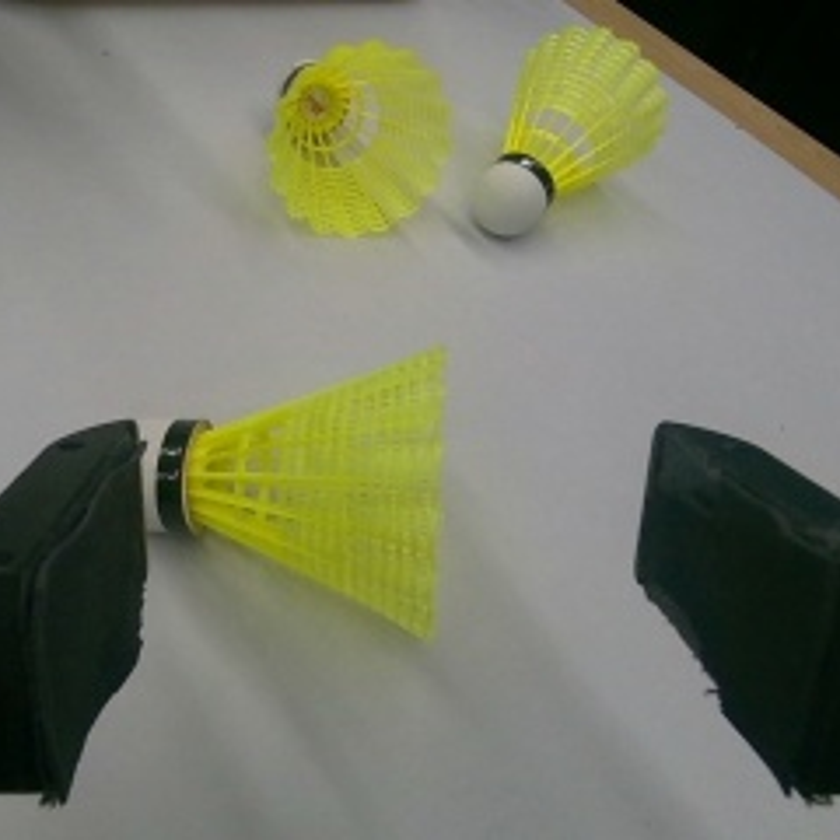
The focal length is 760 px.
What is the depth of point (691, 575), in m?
0.088
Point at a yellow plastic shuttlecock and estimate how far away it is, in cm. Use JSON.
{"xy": [589, 113], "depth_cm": 28.2}
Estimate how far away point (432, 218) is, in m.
0.290
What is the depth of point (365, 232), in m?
0.274
